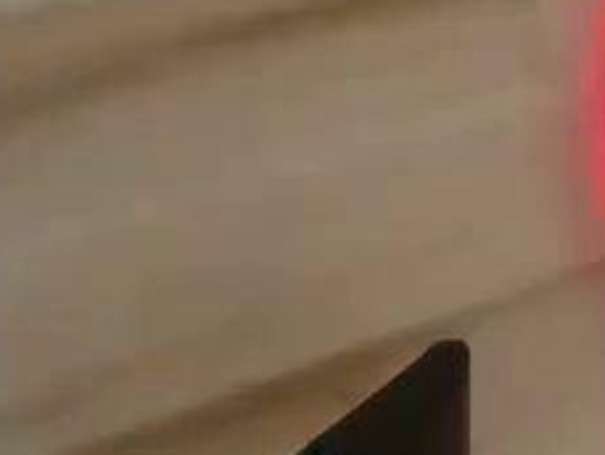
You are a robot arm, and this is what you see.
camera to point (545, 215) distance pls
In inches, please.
About 8.1 inches.
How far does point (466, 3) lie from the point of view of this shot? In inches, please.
About 8.2 inches.
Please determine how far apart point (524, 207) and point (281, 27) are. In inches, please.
About 2.8 inches.
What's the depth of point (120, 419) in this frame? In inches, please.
About 7.7 inches.
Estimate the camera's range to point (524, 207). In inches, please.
About 8.1 inches.
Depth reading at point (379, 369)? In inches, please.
About 7.9 inches.
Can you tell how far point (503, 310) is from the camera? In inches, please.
About 8.1 inches.
